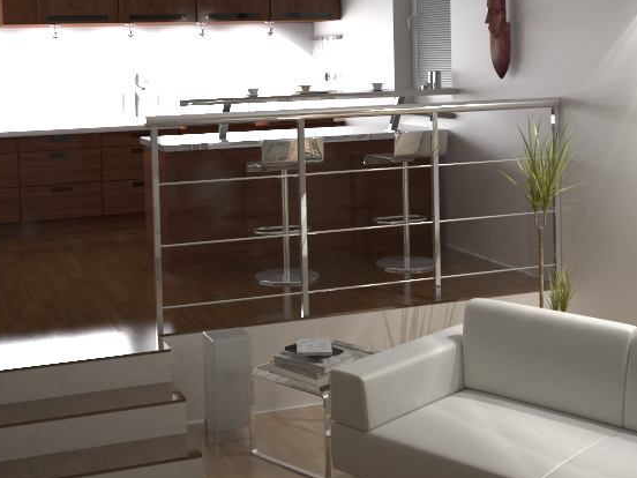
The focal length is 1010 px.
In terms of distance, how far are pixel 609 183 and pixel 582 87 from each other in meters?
0.53

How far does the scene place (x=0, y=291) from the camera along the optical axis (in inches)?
230

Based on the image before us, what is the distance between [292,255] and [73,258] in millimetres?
1486

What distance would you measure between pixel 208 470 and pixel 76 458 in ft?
1.91

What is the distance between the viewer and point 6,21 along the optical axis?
721 centimetres

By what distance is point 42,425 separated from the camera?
428 centimetres

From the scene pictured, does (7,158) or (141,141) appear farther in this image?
(7,158)

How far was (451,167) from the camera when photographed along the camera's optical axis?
6.78m

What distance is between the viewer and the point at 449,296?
18.4 feet

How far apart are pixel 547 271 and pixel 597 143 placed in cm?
89

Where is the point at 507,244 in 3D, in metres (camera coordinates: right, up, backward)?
(1.14, -0.02, -6.26)

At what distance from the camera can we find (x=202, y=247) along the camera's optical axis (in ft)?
20.6

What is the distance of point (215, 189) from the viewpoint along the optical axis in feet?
20.5

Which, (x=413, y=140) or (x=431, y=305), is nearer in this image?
(x=431, y=305)

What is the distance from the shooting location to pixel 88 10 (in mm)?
7398

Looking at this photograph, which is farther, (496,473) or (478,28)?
(478,28)

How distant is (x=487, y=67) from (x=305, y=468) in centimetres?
287

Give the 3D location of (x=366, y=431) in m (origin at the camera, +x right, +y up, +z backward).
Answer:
(0.17, -0.70, -3.92)

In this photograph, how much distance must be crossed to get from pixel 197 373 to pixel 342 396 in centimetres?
128

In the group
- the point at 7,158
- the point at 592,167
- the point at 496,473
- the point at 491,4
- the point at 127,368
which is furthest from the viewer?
the point at 7,158

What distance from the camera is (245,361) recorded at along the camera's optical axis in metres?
4.78

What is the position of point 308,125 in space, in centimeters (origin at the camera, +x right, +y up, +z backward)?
(-8, 93, -824)

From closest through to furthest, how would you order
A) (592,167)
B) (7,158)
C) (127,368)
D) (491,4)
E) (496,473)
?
(496,473) < (127,368) < (592,167) < (491,4) < (7,158)
